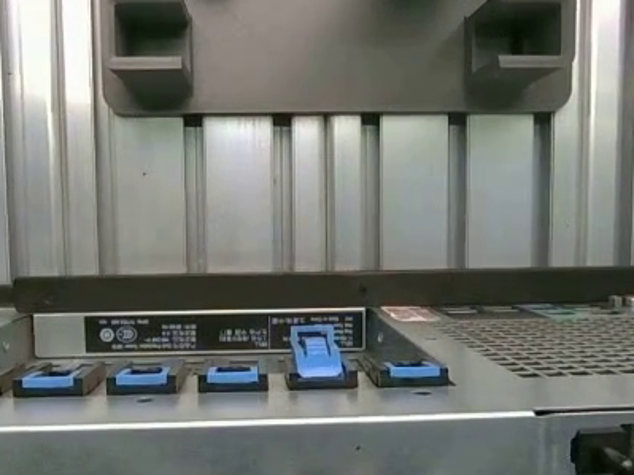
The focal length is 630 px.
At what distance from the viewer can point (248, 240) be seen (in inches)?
11.16

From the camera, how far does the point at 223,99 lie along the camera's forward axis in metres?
0.278

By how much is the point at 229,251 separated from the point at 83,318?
0.229 ft

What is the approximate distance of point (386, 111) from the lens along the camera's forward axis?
0.938 ft

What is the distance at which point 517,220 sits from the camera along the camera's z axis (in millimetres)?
295

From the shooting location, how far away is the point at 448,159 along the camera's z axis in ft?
0.959

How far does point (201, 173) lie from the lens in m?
0.283

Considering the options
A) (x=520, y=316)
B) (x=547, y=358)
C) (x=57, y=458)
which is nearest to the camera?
(x=57, y=458)

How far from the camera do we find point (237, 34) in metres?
0.278

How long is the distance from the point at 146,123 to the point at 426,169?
12.8 centimetres

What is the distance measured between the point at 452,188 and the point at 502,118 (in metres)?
0.040

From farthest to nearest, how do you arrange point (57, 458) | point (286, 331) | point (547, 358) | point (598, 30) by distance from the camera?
point (598, 30), point (286, 331), point (547, 358), point (57, 458)

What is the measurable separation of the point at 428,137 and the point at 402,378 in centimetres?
17.3

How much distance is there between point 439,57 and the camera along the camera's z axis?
11.26 inches

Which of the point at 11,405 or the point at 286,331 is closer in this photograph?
the point at 11,405

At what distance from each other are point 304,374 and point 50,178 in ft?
0.610

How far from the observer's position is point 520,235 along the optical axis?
29.5 centimetres

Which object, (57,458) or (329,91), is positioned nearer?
(57,458)

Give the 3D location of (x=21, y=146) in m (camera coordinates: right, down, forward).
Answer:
(-0.132, -0.040, 0.274)

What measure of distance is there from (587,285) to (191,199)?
0.179 metres

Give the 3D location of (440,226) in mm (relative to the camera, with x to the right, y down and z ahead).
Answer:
(56, -5, 291)

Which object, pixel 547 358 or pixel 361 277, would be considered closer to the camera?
pixel 547 358

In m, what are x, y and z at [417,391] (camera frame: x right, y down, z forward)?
(0.022, 0.034, 0.136)
